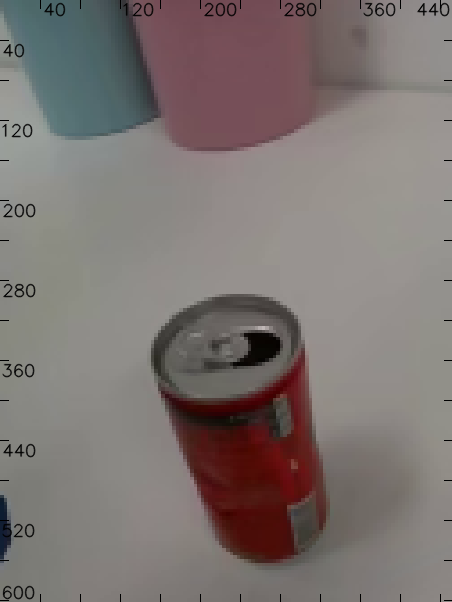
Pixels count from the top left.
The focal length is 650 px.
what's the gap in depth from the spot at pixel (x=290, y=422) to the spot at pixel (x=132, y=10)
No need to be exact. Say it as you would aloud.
thirty-four centimetres
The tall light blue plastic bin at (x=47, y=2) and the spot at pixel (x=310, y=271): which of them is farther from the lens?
the tall light blue plastic bin at (x=47, y=2)
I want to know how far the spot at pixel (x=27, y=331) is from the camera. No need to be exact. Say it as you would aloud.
forty-three centimetres
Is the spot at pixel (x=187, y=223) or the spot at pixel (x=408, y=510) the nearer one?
the spot at pixel (x=408, y=510)
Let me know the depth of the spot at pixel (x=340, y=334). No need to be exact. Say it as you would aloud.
thirty-seven centimetres
